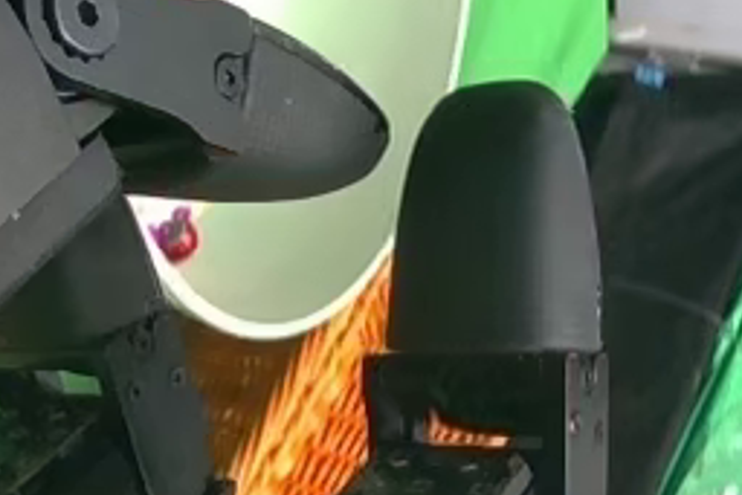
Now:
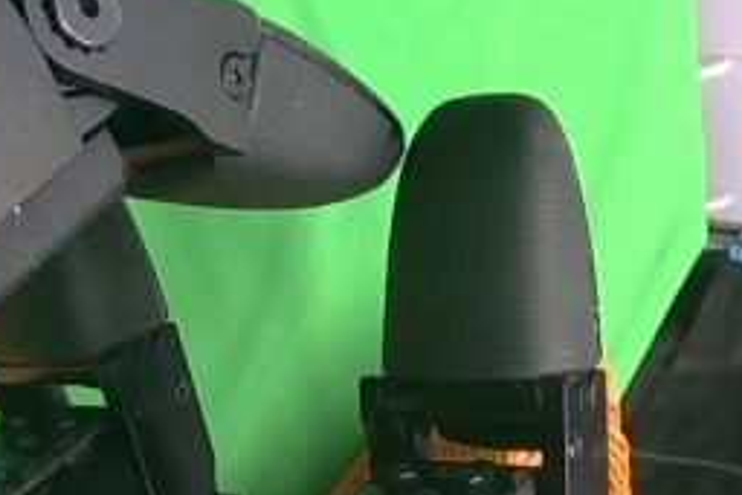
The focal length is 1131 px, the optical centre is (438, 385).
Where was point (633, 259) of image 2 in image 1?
[529, 62]
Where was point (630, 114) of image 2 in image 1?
out of view
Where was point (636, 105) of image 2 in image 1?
out of view
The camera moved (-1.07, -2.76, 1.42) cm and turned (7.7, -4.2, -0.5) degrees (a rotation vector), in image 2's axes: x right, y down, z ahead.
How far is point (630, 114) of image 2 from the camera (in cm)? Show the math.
Match in image 1: out of view, so can't triangulate
Depth by eye ≈ 66.8 cm
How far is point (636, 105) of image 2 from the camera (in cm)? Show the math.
Match in image 1: out of view, so can't triangulate
Depth by eye ≈ 67.5 cm
